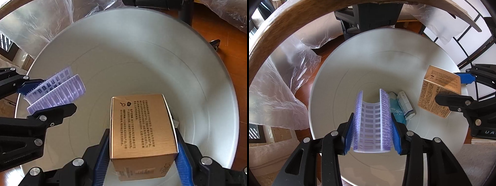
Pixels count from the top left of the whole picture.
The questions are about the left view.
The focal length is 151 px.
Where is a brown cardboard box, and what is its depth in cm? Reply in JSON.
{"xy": [142, 126], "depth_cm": 10.5}
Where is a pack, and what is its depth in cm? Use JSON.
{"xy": [57, 91], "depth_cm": 13.6}
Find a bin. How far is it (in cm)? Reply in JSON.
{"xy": [140, 47], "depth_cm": 20.8}
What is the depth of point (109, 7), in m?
0.539
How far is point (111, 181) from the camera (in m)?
0.233
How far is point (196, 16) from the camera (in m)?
1.011
